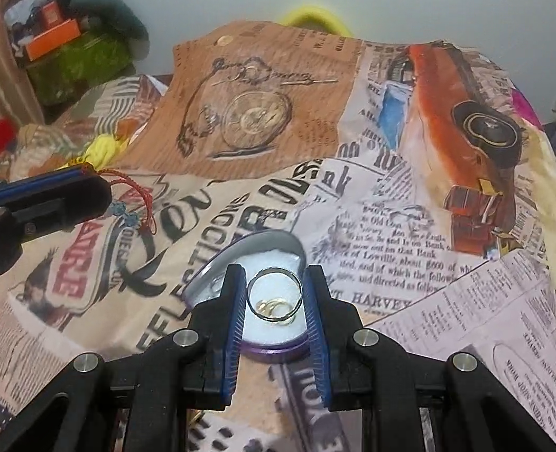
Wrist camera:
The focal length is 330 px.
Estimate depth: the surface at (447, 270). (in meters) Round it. 0.25
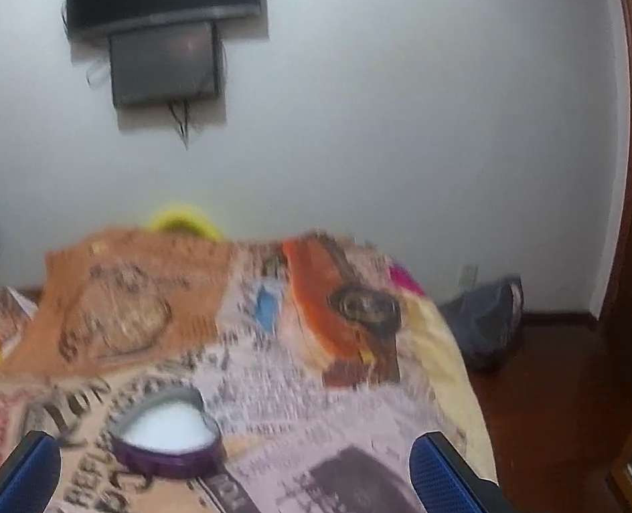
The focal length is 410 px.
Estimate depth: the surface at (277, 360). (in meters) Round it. 0.56
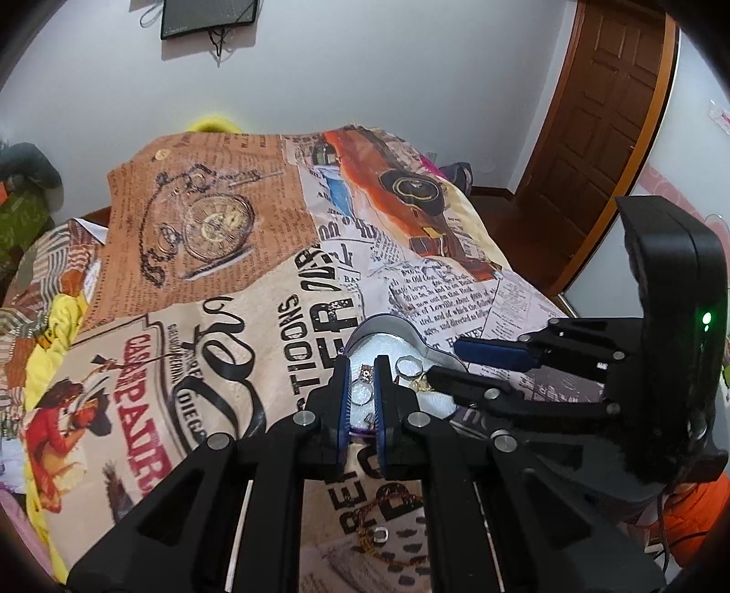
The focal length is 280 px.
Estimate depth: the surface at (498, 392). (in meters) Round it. 0.12
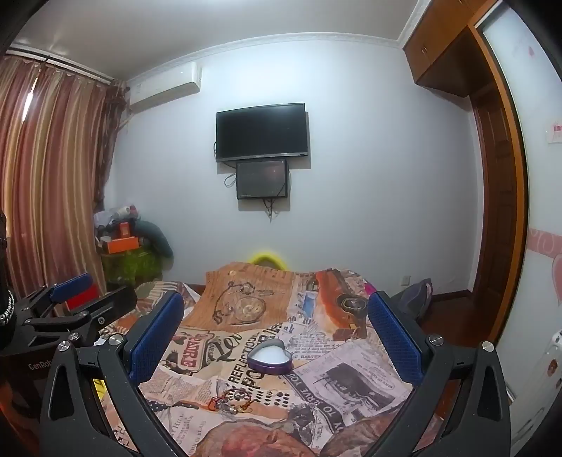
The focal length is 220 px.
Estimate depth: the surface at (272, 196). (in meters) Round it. 1.57
